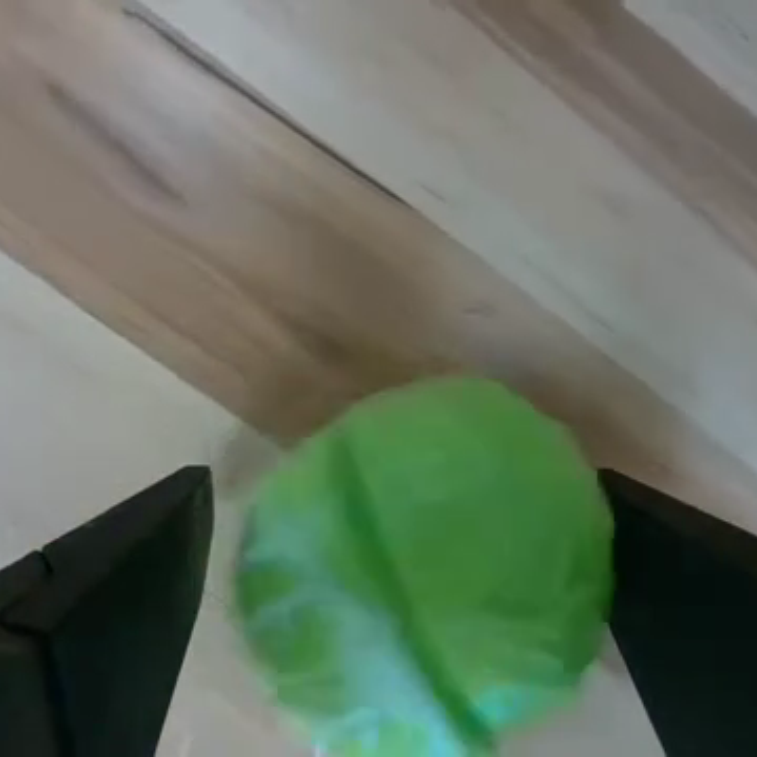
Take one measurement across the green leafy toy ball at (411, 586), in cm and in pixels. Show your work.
True size ≈ 5.2 cm
Endpoints: (271, 686), (585, 463)
Size in pixels = √((585 - 271)² + (686 - 463)²) = 385 px
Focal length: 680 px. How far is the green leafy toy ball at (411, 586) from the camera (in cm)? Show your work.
Distance = focal length · true size / size in pixels = 680 · 5.2 / 385 = 9.2 cm
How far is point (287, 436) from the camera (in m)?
0.110
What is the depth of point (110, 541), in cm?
7.6
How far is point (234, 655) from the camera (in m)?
0.116
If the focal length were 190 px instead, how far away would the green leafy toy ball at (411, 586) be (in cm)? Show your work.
Distance = focal length · true size / size in pixels = 190 · 5.2 / 385 = 2.6 cm
